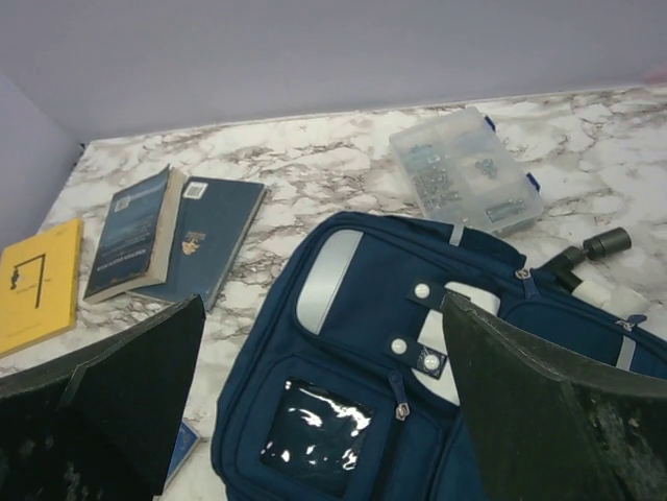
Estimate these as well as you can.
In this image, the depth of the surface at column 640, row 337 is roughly 0.350 m.
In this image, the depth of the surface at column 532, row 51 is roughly 0.583 m.
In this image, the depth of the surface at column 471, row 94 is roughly 0.657 m.
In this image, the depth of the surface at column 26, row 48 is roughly 0.691 m.
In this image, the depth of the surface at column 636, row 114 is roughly 0.570 m.
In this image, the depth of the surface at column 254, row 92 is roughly 0.713 m.
